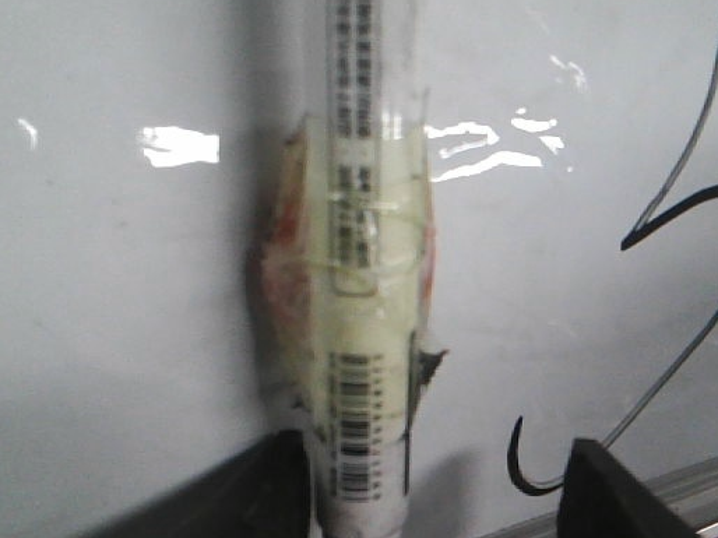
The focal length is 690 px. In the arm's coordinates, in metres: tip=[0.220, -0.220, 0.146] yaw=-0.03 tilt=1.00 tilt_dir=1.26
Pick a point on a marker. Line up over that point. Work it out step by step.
Marker: at (363, 331)
Where the gripper would land: (434, 485)
Error right in the picture ≈ -0.023 m
Error up in the picture ≈ 0.011 m
Picture right, in the arm's axes = (cos(yaw), sin(yaw)) = (cos(-0.03), sin(-0.03)) = (1.000, -0.030)
Picture up, in the arm's axes = (-sin(yaw), cos(yaw)) = (0.030, 1.000)
Move = error right * picture right + error up * picture up = -0.023 * (1.000, -0.030) + 0.011 * (0.030, 1.000) = (-0.023, 0.012) m
Goal = tip + move = (0.220, -0.220) + (-0.023, 0.012) = (0.197, -0.208) m
Distance to move = sqrt((-0.023)^2 + 0.012^2) = 0.026 m
Already lined up (within 0.02 m)? 0.026 >= 0.02, so no
